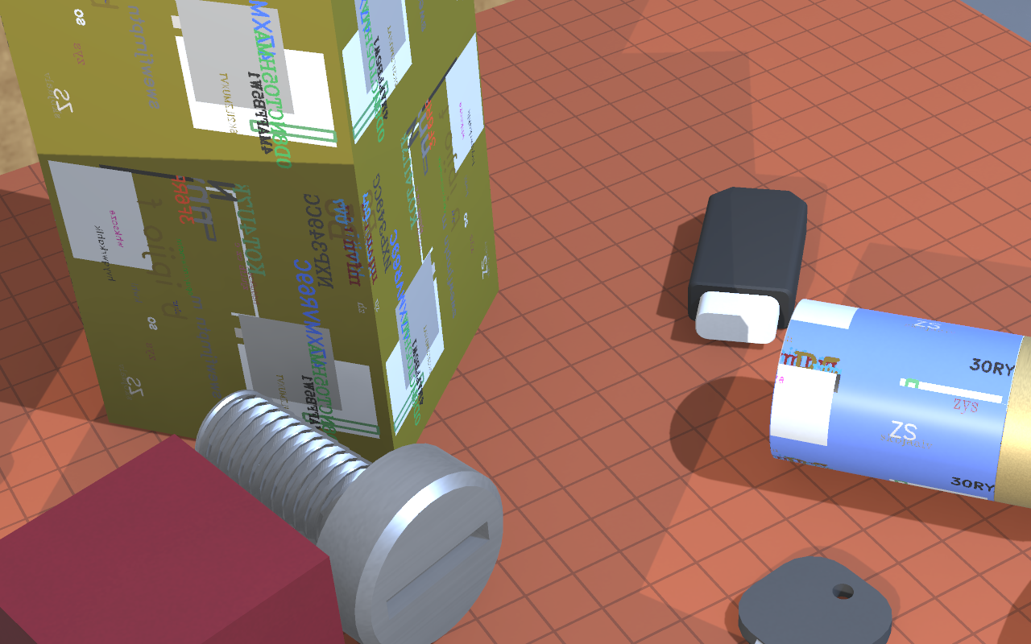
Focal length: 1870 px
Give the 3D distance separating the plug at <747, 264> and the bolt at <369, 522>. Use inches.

5 in.

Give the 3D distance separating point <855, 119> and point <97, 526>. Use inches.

10 in.

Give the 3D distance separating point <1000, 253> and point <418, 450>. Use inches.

7 in.

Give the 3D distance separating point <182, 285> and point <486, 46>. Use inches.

7 in.

